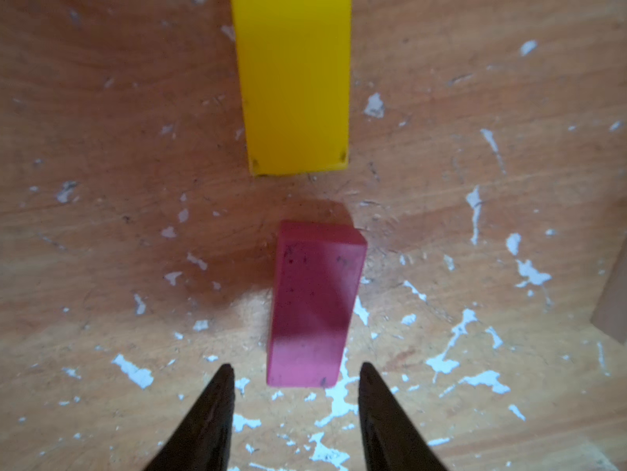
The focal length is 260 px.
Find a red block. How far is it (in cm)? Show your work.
Location: (321, 252)
Endpoints: (273, 302), (352, 309)
Size in pixels = √((352 − 273)² + (309 − 302)²) = 79 px
Real size ≈ 2.6 cm
Distance from the camera = focal length × real size / size in pixels = 260 × 2.6 / 79 = 8.6 cm
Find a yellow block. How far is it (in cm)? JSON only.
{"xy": [292, 35], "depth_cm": 6.3}
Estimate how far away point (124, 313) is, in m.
0.099
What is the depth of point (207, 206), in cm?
8.8
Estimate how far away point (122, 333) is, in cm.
10.2
